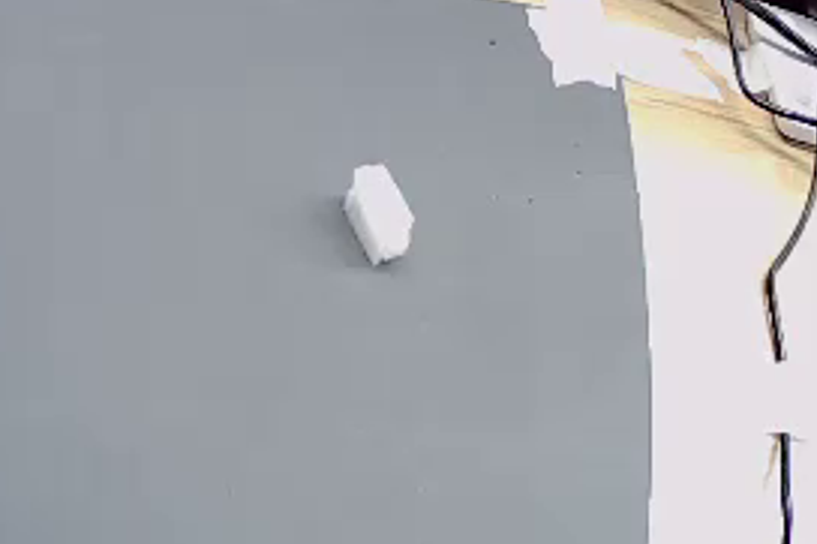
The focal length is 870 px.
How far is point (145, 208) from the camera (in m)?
0.292
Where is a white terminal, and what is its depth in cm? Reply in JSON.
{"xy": [376, 208], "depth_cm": 27.6}
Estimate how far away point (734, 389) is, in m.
0.275
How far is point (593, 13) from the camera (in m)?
0.360
